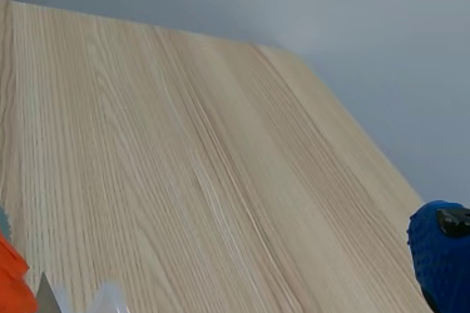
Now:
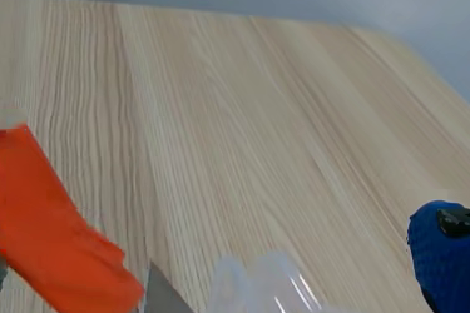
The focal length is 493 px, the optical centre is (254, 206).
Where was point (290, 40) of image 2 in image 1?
[193, 54]
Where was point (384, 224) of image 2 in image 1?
[257, 245]
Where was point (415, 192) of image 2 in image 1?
[293, 215]
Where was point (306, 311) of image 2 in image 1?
out of view
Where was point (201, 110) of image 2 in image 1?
[86, 121]
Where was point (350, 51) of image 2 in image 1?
[252, 70]
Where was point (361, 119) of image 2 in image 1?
[252, 139]
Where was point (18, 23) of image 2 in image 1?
out of view
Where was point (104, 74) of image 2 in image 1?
out of view
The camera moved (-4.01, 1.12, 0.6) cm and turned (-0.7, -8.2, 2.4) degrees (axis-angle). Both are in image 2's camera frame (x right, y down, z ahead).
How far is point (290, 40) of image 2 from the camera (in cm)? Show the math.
Same point in image 1: (193, 54)
Lens distortion: small
With the camera's turn undone = (193, 54) rotated by (0.7, 8.2, -2.4) degrees = (257, 50)
Parallax in x = 257 − 290 = -33 px
Pixels from centre = 257 − 254 = 3 px
Depth = (focal length × move right − pixels from centre × move ahead) / parallax = (493 × (-4.01) − 3 × 0.6) / (-33) = (-1976.93 − 1.8) / (-33) = -1978.73 / (-33) = 60.0 cm
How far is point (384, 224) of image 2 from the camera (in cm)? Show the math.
Same point in image 1: (257, 245)
Lens distortion: small
With the camera's turn undone = (257, 245) rotated by (0.7, 8.2, -2.4) degrees = (330, 238)
Parallax in x = 330 − 384 = -54 px
Pixels from centre = 330 − 254 = 76 px
Depth = (focal length × move right − pixels from centre × move ahead) / parallax = (493 × (-4.01) − 76 × 0.6) / (-54) = (-1976.93 − 45.6) / (-54) = -2022.53 / (-54) = 37.5 cm
